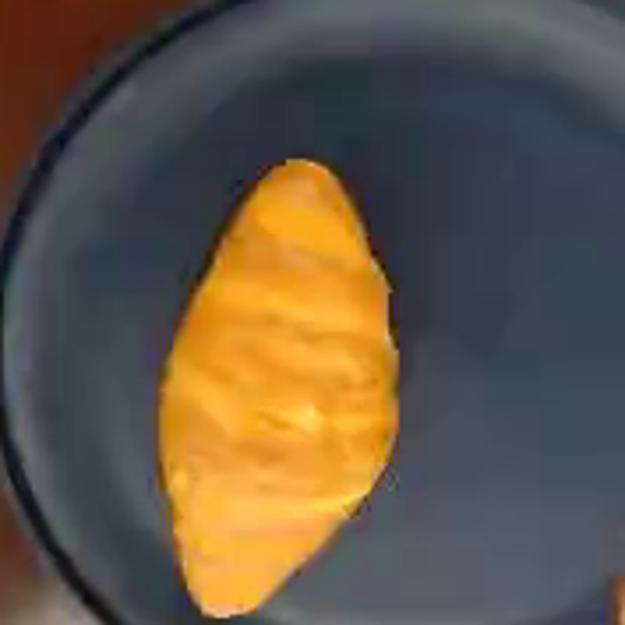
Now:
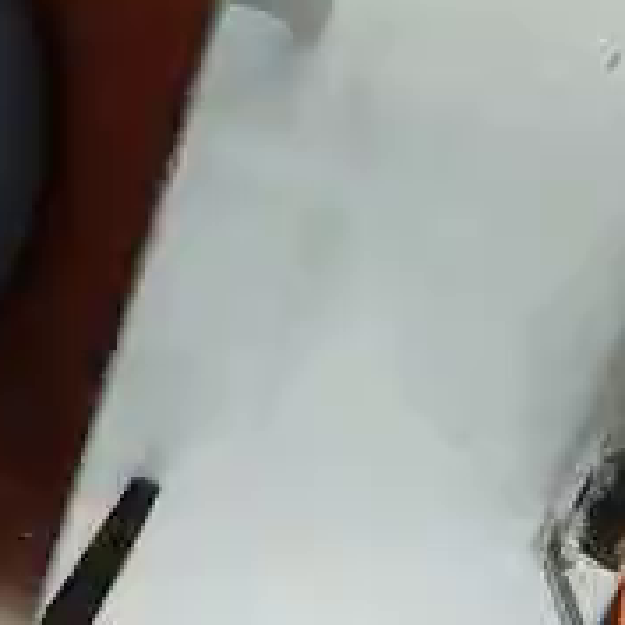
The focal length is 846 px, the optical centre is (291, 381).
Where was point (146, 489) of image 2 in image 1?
hidden
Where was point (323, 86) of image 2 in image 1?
hidden
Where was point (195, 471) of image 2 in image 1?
hidden
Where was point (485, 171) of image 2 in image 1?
out of view
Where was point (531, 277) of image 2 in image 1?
out of view
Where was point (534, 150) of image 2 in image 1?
out of view
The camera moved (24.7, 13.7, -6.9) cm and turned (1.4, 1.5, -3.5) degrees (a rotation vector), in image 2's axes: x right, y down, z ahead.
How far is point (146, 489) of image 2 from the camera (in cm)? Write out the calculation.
Same point in image 1: hidden, so can't triangulate
Estimated depth ≈ 116.3 cm
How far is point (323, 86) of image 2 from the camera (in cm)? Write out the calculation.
Same point in image 1: hidden, so can't triangulate
Estimated depth ≈ 100.0 cm
